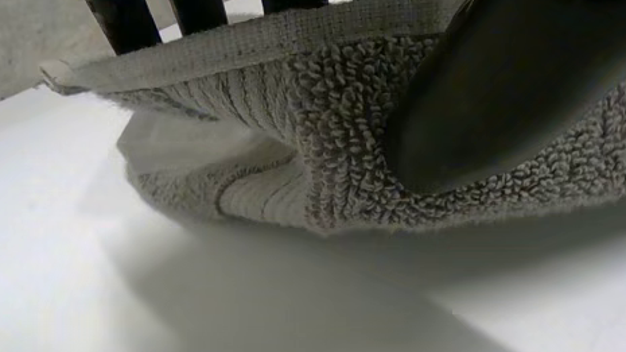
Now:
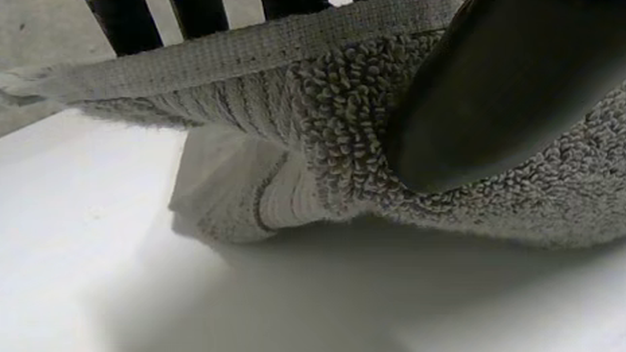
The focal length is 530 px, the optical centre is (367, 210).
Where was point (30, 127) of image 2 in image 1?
out of view
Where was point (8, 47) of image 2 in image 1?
out of view
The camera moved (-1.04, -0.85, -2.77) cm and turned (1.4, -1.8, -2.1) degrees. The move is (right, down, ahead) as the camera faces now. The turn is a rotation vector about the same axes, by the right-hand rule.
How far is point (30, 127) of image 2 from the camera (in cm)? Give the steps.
Match in image 1: out of view, so can't triangulate
Depth by eye ~ 59.9 cm
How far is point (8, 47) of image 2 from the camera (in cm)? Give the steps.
Match in image 1: out of view, so can't triangulate
Depth by eye ~ 59.3 cm
